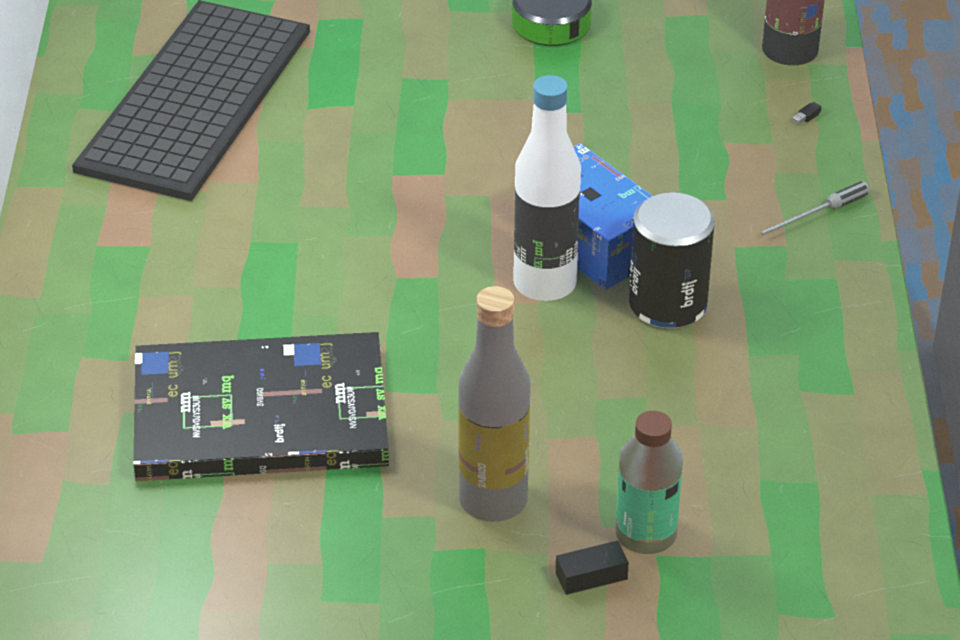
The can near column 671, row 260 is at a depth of 2.3 m.
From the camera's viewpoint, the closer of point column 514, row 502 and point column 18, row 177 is point column 514, row 502.
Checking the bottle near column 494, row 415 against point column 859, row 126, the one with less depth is the bottle near column 494, row 415.
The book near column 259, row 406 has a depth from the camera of 2.2 m.
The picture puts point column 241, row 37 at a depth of 2.7 m.
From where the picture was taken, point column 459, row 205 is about 2.5 m away.
